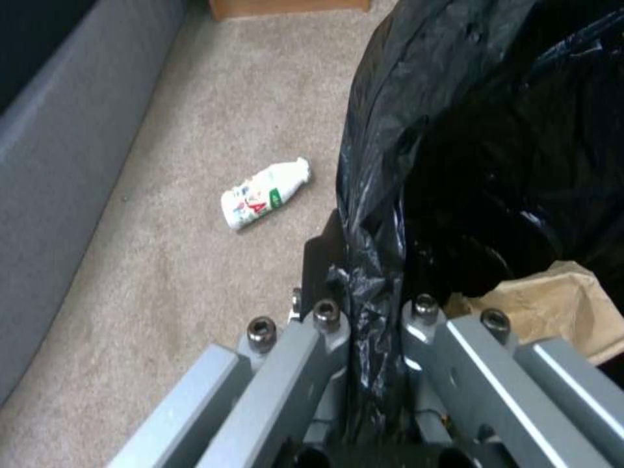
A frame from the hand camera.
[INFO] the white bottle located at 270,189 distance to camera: 49.8 centimetres.
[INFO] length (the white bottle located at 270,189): 14.8 centimetres.
